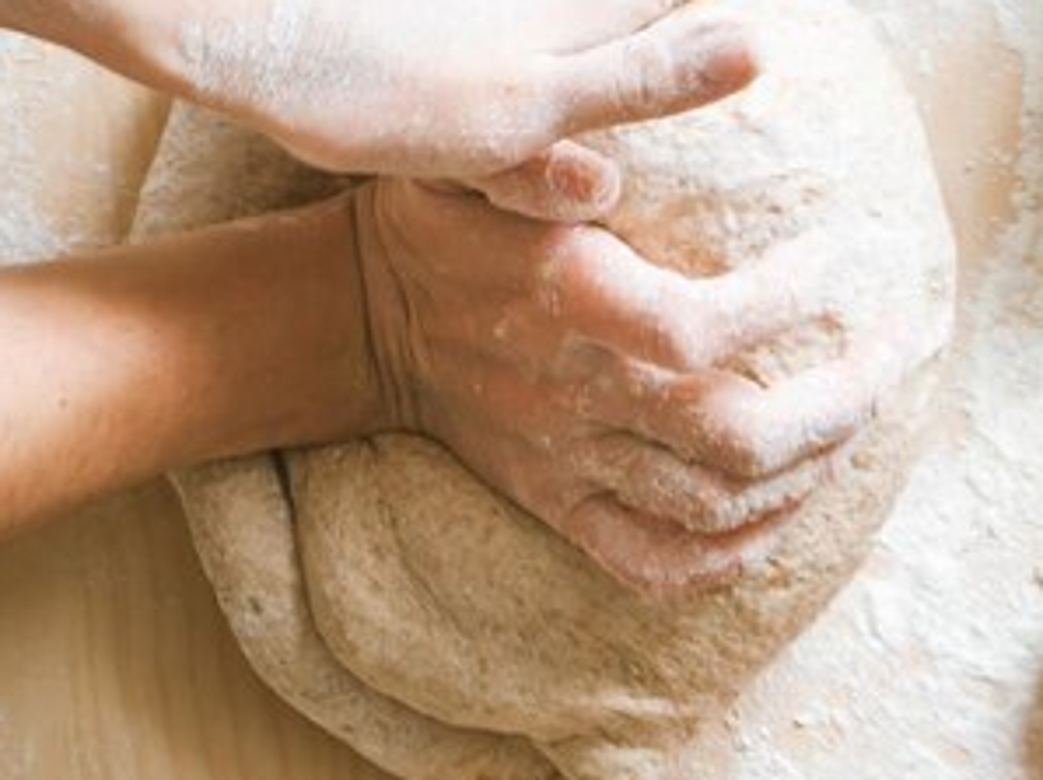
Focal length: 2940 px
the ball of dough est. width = 23 cm
